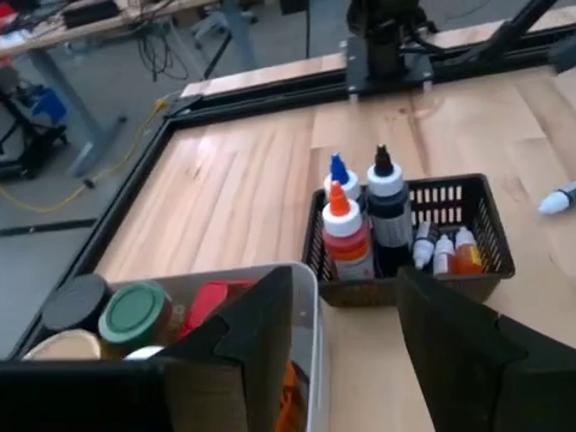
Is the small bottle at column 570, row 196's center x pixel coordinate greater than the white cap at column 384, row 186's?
Yes
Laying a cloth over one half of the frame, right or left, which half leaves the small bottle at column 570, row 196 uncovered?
Left
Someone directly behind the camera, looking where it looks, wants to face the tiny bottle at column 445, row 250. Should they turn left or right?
Right
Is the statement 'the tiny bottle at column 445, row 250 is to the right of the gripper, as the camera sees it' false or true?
True
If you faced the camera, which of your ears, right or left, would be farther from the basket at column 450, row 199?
Right
